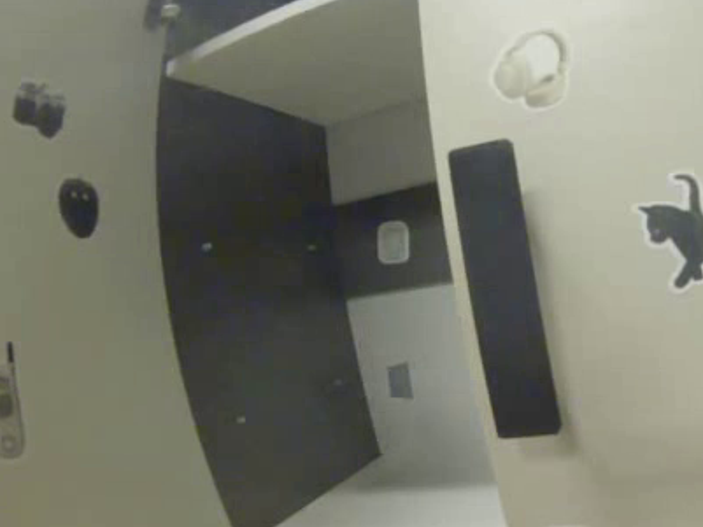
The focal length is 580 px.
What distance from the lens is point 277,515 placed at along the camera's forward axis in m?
0.448

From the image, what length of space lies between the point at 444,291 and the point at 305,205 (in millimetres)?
187

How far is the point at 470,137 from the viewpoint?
270 mm

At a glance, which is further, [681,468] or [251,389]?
[251,389]

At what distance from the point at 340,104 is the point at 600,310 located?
0.453 meters

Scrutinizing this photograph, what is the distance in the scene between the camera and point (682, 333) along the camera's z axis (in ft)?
0.711

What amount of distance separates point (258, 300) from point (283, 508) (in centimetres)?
21.0

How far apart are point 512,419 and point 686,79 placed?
198mm

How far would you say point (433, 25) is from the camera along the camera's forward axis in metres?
0.283

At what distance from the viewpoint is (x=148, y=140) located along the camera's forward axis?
0.416m

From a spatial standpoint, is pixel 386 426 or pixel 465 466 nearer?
pixel 465 466

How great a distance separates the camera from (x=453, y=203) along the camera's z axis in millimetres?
259

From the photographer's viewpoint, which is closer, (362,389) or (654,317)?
(654,317)

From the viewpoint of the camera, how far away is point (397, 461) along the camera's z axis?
57.2 cm

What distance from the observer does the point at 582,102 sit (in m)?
0.241

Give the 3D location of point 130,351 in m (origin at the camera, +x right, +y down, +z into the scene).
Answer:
(-0.162, 0.062, 0.371)

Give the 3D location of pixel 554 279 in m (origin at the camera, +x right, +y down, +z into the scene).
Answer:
(0.094, 0.008, 0.248)

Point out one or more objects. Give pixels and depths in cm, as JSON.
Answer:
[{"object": "white shelf", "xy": [374, 510], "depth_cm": 43.8}]
